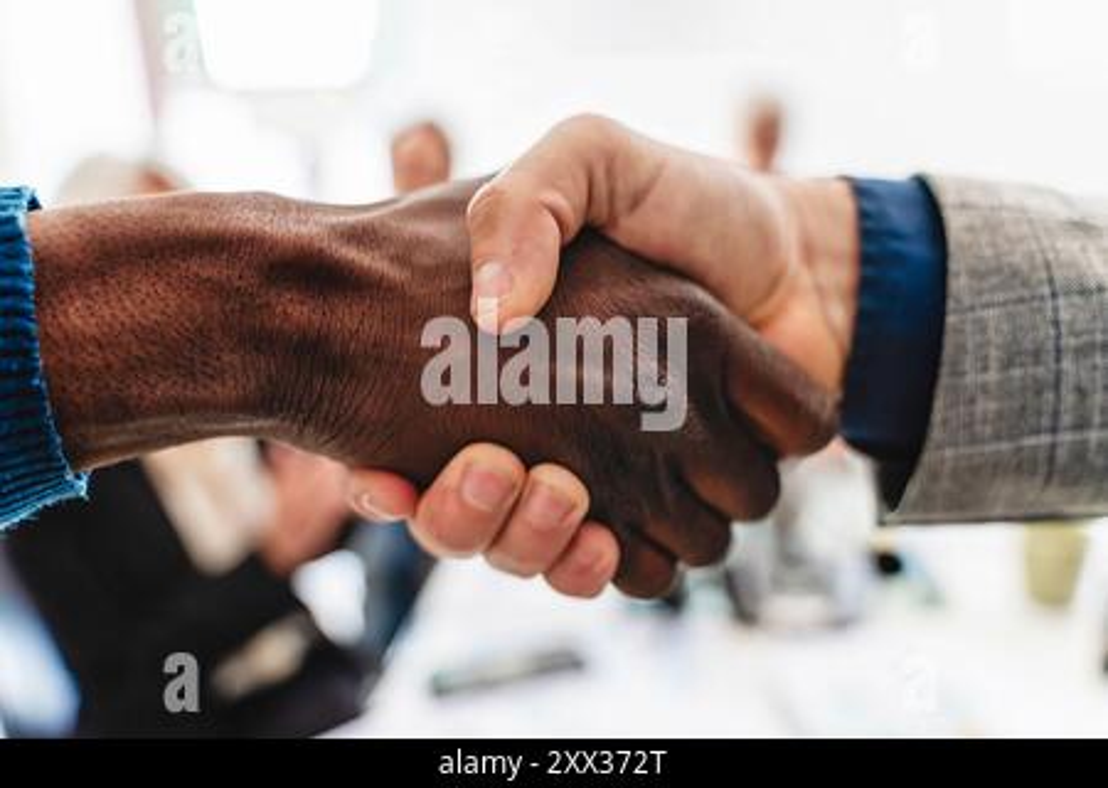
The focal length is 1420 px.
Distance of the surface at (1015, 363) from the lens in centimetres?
37.8cm
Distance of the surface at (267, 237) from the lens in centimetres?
33.7cm
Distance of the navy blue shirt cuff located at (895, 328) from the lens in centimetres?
39.4cm
